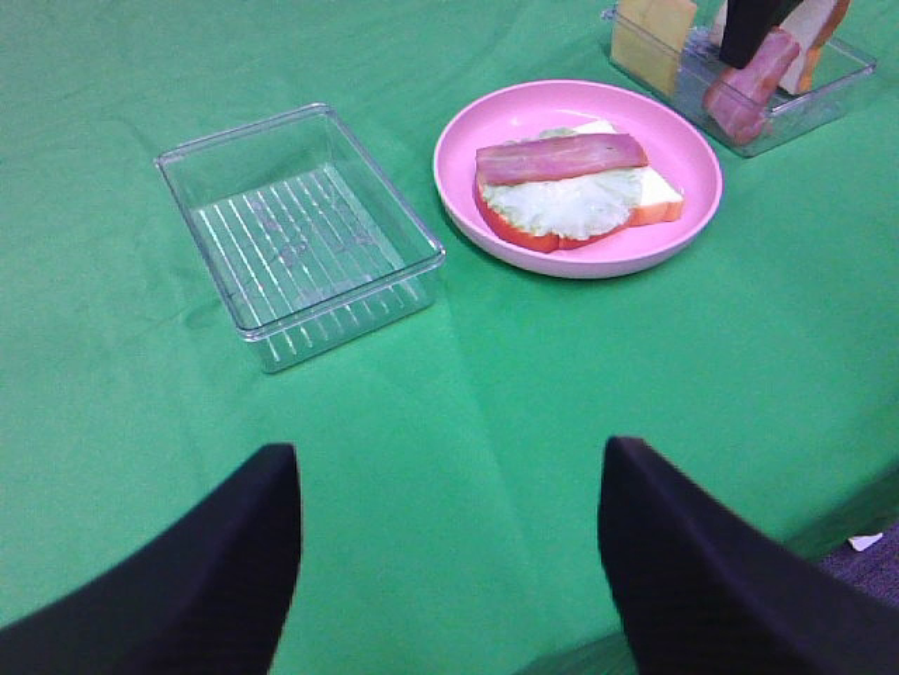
need to line the fingers up with the bacon strip at pixel 556,158, which way, left or right?
The answer is right.
What advance is still needed to bring the fingertips level with the bacon strip at pixel 556,158 in millimetres? A rough figure will do.
About 419 mm along the axis.
